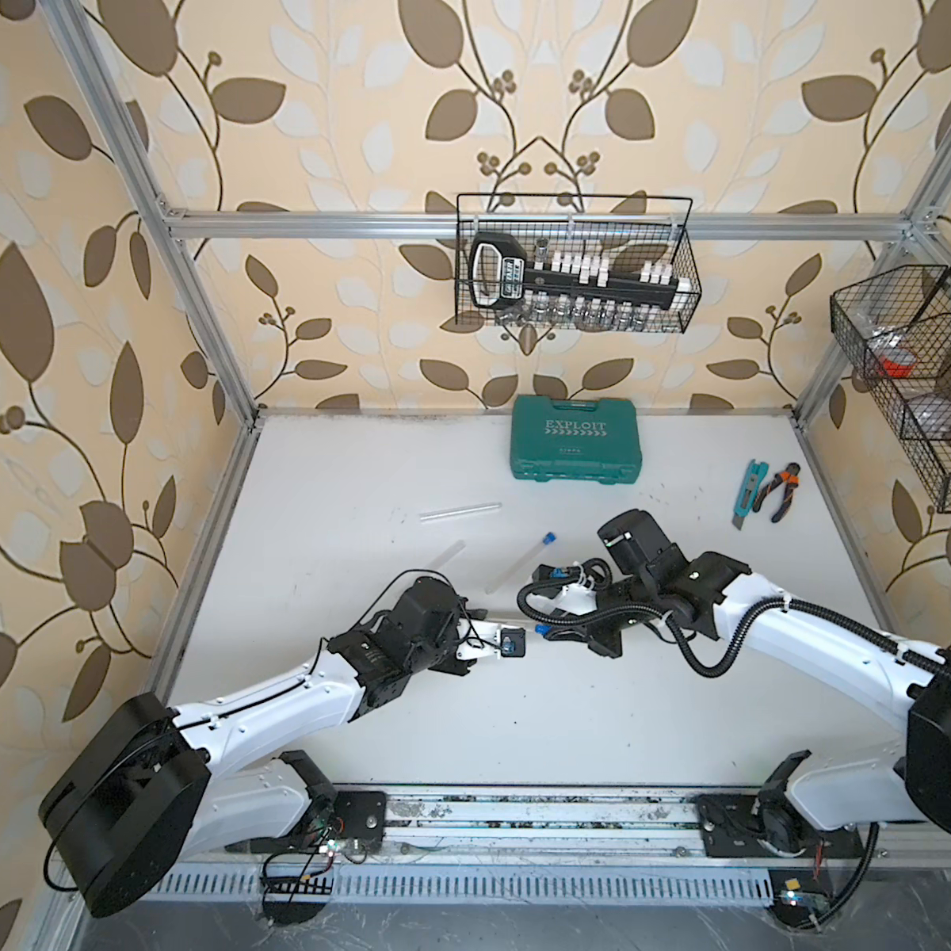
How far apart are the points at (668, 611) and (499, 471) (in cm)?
56.5
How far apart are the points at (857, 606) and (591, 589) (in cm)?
55.7
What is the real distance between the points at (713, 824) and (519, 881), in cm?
25.8
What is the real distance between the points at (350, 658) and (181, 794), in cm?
22.1
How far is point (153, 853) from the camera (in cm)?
41.9
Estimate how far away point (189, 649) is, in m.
0.922
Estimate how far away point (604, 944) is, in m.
0.683
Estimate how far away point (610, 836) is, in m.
0.750
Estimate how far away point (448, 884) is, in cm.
71.8
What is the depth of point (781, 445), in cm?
117.0
